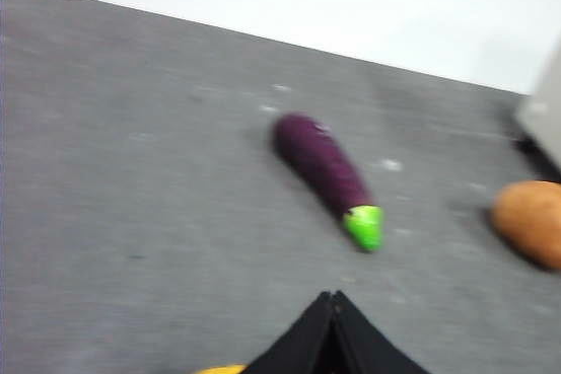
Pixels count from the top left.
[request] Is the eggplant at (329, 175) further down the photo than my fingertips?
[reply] No.
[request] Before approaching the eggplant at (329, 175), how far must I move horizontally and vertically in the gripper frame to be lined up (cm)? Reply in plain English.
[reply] To line the gripper up with the eggplant at (329, 175) in its own frame, it should move 0.3 cm left and 2.7 cm down.
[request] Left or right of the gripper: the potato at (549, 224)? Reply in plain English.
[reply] To bring the tool in line with the potato at (549, 224), nudge it right.
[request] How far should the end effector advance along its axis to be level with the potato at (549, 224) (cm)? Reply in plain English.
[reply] Ignoring sideways offset, the potato at (549, 224) is ahead of the fingertips along the gripper's pointing direction by 23.0 cm.
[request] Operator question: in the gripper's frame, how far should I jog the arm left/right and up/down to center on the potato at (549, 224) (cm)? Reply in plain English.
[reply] To line the gripper up with the potato at (549, 224) in its own frame, it should move 16.9 cm right and 6.3 cm down.
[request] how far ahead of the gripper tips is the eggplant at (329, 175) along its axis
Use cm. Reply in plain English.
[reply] The approach depth from the fingertips to the eggplant at (329, 175) is about 24.3 cm.
